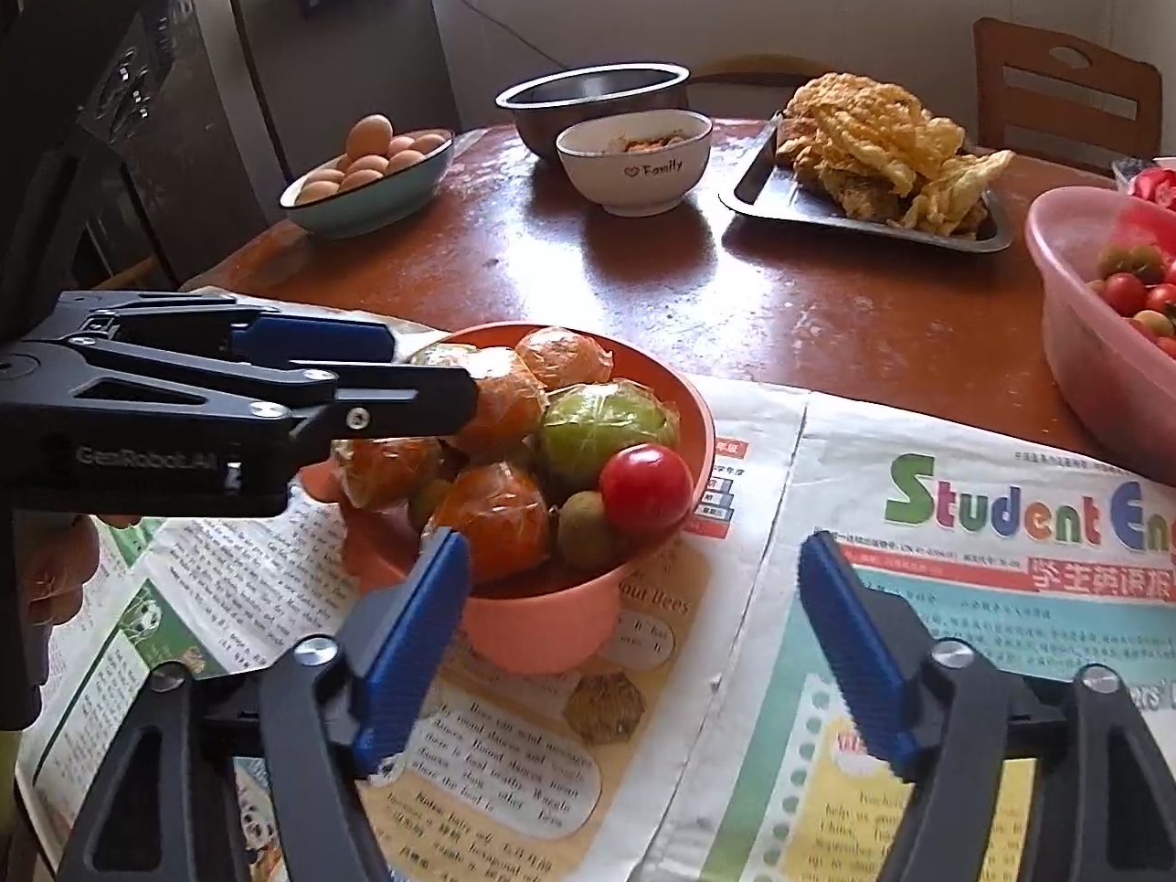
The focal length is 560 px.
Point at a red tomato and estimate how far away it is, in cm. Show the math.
Location: (647, 486)
Edges: (603, 500), (691, 477)
Apparent size = √((691 − 603)² + (500 − 477)²) = 91 px
Physical size ≈ 2.7 cm
Distance from the camera = focal length × physical size / apparent size = 560 × 2.7 / 91 = 16.6 cm
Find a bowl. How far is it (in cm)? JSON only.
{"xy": [540, 111], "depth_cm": 43.6}
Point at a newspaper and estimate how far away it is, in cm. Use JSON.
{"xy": [1043, 556], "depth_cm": 15.8}
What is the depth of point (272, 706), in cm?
5.7
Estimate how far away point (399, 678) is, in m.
0.075
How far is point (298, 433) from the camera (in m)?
0.094
